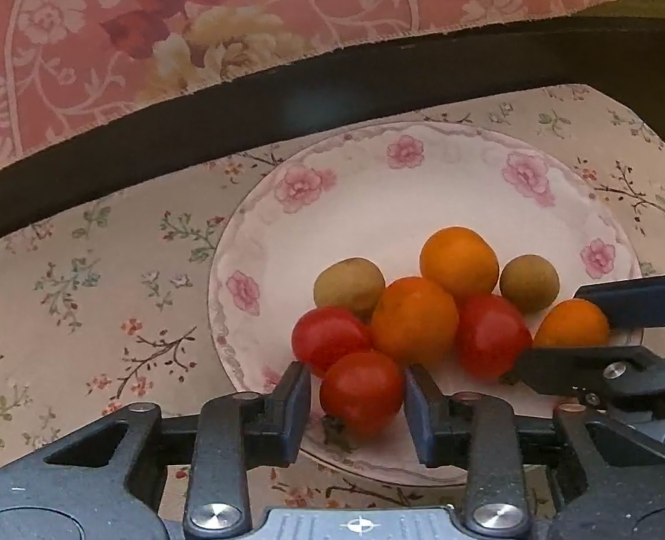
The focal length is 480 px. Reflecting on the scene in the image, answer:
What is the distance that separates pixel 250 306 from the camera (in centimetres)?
20.1

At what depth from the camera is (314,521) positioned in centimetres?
5.7

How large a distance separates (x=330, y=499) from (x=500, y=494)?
0.122 meters

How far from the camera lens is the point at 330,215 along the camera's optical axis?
238mm

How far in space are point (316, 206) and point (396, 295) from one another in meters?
0.081

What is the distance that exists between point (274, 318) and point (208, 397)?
1.76 inches

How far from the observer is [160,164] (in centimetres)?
28.0

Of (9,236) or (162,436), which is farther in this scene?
(9,236)

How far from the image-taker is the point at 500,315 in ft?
0.564

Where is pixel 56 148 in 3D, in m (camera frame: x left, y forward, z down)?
(0.167, 0.247, -0.072)

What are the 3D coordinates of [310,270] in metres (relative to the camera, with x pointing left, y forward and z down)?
(0.010, 0.223, 0.000)

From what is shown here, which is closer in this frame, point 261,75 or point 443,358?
point 443,358

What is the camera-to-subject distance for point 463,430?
101mm

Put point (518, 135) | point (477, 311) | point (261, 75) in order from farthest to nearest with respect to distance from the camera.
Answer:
point (518, 135)
point (261, 75)
point (477, 311)

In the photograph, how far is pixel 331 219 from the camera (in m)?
0.238

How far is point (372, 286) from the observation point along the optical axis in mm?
192

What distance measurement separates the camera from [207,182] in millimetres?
280

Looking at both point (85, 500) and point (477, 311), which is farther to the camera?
point (477, 311)

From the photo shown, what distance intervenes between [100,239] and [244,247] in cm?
11.1

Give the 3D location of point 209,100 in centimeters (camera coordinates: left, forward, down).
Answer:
(7.3, 26.1, -9.8)

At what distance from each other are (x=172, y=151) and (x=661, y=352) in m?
0.292

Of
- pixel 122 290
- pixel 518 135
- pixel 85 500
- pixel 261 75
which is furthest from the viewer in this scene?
pixel 518 135

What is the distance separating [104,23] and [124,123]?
0.202ft
